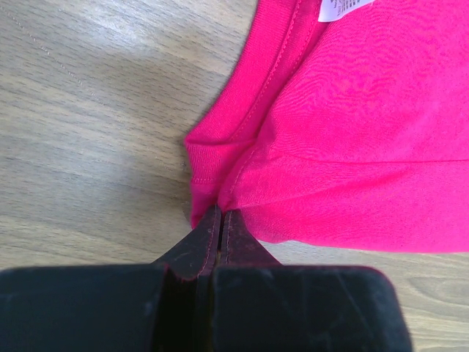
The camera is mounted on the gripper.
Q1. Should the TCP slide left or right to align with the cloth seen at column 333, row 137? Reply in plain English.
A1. With the gripper as reference, the cloth sits to the right.

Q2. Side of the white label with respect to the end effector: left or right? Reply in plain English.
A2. Relative to the gripper, the white label is on the right.

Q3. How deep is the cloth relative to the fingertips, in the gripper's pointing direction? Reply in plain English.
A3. The gripper's remaining advance to be level with the cloth is 1.4 inches.

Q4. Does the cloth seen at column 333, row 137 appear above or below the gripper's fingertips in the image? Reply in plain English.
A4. In the image, the cloth seen at column 333, row 137 is above the gripper's fingertips.

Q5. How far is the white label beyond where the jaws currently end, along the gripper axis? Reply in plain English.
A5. The white label lies ahead of the gripper tips, along the gripper axis, by 2.5 inches.

